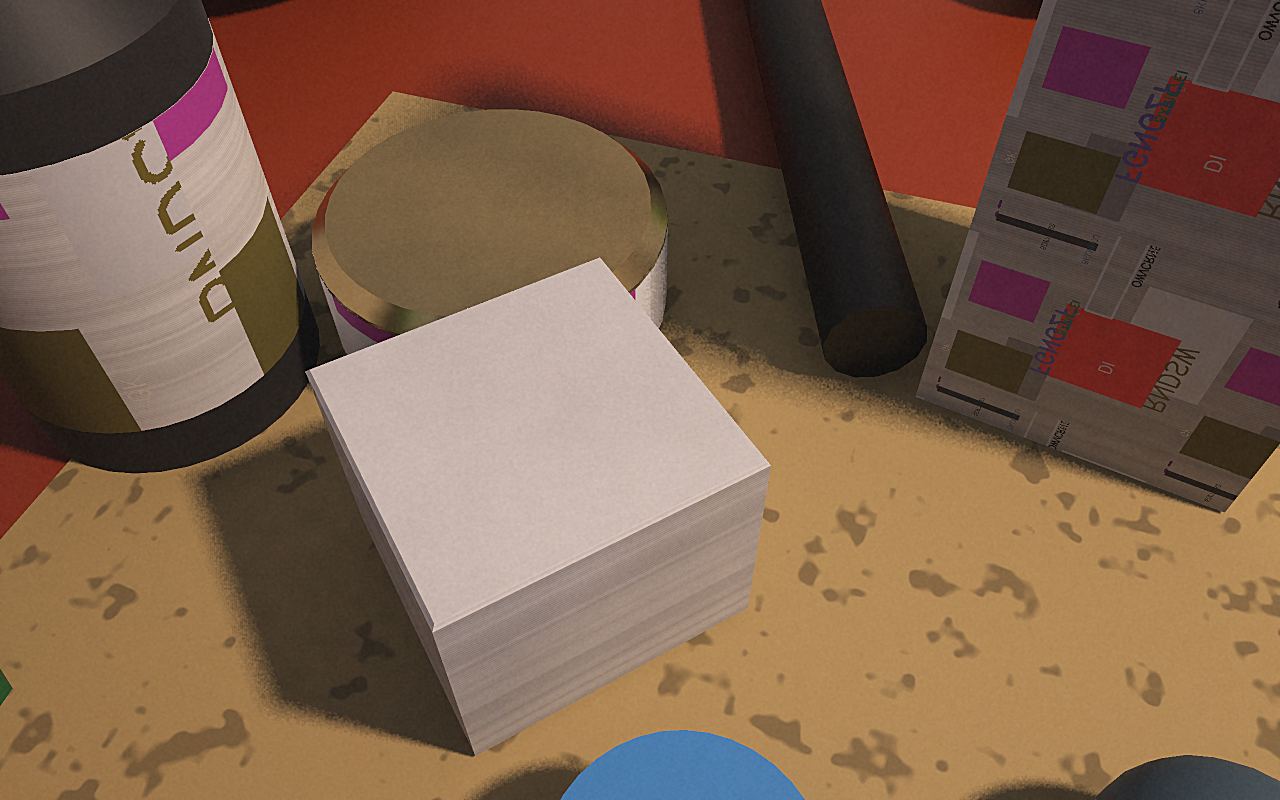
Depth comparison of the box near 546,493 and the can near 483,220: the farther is the can.
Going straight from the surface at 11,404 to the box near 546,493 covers 162 millimetres.
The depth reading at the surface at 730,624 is 205 millimetres.
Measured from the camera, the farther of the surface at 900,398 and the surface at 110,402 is the surface at 900,398.
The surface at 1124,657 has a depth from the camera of 200 millimetres.
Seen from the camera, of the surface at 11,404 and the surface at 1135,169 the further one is the surface at 11,404.
